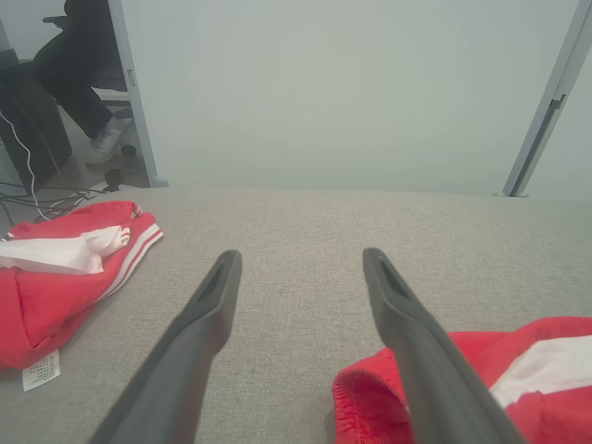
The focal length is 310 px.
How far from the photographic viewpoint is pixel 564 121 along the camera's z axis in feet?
2.453

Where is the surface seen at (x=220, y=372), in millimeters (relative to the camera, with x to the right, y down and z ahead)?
(-60, 120, 239)

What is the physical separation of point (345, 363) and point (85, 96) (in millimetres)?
1808

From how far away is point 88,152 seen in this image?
5.557 feet

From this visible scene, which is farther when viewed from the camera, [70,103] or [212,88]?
[70,103]

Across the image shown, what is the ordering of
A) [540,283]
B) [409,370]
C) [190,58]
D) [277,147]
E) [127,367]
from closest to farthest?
[409,370] < [127,367] < [540,283] < [190,58] < [277,147]

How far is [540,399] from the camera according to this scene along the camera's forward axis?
0.611 ft

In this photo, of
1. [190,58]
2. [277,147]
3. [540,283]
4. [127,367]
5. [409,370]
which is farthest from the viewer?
[277,147]

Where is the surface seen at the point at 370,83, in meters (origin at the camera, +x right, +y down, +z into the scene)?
(0.173, -0.322, 0.724)

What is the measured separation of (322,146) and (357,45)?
239mm

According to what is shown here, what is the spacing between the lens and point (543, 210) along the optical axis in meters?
0.480

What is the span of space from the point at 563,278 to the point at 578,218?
21.3 centimetres

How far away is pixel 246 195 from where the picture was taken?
0.512 metres

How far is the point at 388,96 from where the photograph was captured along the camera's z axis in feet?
2.413

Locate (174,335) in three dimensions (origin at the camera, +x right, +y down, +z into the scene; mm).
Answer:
(-28, 26, 70)

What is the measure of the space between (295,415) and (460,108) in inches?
30.99

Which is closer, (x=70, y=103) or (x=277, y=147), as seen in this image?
(x=277, y=147)

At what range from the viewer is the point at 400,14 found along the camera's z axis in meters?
0.649

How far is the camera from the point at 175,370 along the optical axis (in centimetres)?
6.3

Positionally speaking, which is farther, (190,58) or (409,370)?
(190,58)

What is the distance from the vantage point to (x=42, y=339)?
0.229 m

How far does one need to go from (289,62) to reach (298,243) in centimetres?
50.8

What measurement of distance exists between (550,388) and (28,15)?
3163mm
